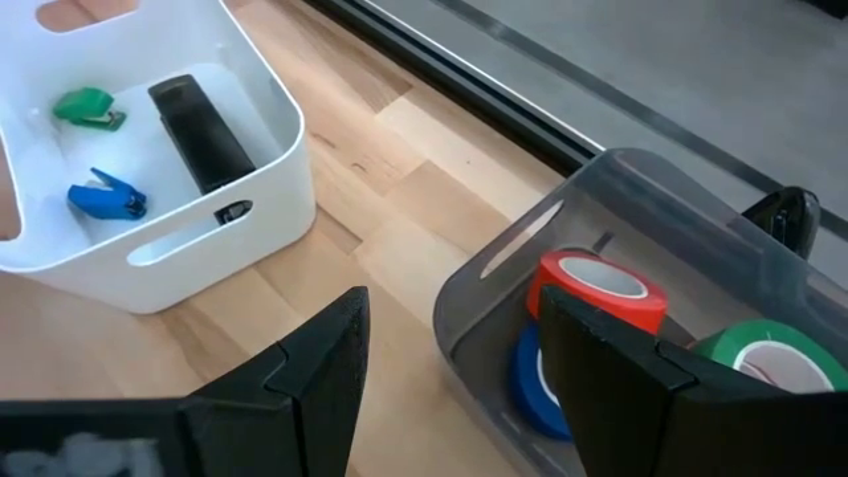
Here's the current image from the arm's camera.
Prompt: Estimate the left/right move needed to align the gripper with the white bin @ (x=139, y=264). Measure in cm. No need to be exact. Use signs: + is left.
Response: 14

Prompt: Determine the left-right offset of the tape @ (x=592, y=278) from the fingertips. Measure in cm. No need to be exact. Use signs: + is left.
Response: -7

Prompt: How far is the tape @ (x=592, y=278) beyond where the jaws currently end, along the gripper axis? Measure in cm. No need to be exact.
Response: 9

Prompt: The small blue staple remover: how far in front of the fingers, along the direction the hand points? Measure in cm. No need to be exact.
Response: 14

